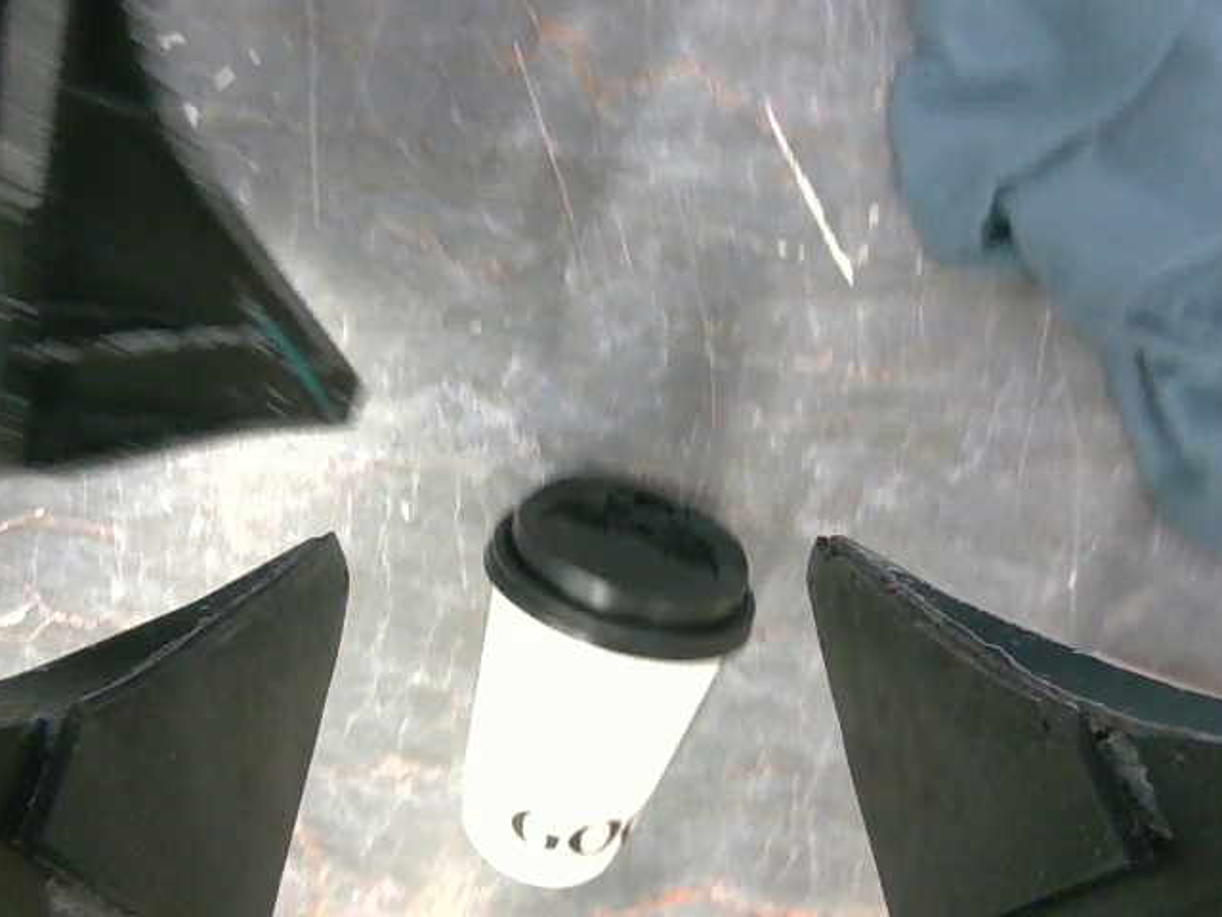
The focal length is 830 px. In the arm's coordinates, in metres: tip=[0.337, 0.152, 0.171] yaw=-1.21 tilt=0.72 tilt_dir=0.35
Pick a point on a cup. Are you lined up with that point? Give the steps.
Cup: pixel (625, 606)
Going straight down, the gripper lands at: (576, 432)
Error right in the image ≈ 0.013 m
Error up in the image ≈ -0.038 m
Image right, in the arm's axes = (cos(yaw), sin(yaw)) = (cos(-1.21), sin(-1.21)) = (0.353, -0.936)
Image up, in the arm's axes = (-sin(yaw), cos(yaw)) = (0.936, 0.353)
Move = error right × image right + error up × image up = 0.013 × (0.353, -0.936) + (-0.038) × (0.936, 0.353) = (-0.031, -0.026) m
New position = tip + move = (0.337, 0.152) + (-0.031, -0.026) = (0.306, 0.126) m
Distance to move = √((-0.031)² + (-0.026)²) = 0.040 m
Lined up (within 0.02 m)? 0.040 ≥ 0.02, so no
